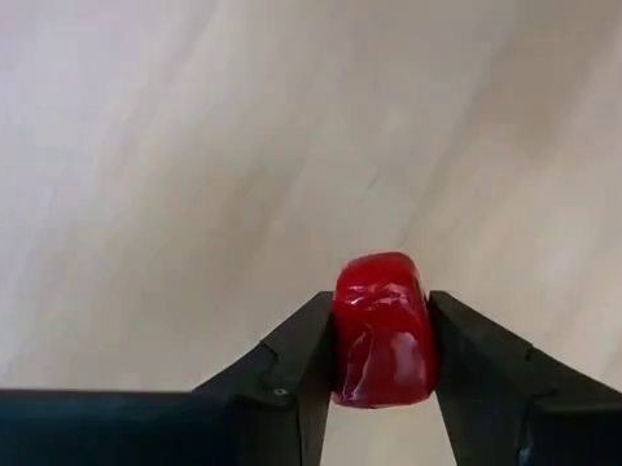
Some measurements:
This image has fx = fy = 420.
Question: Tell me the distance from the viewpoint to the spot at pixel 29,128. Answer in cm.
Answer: 11.9 centimeters.

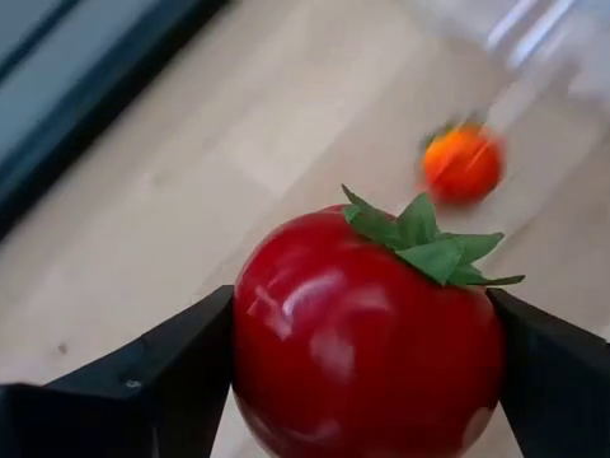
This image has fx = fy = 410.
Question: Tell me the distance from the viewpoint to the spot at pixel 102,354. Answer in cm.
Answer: 20.1 centimeters.

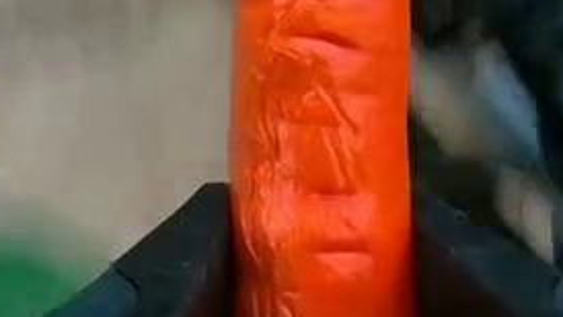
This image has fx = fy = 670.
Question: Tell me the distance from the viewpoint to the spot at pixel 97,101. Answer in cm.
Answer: 35.3 centimeters.

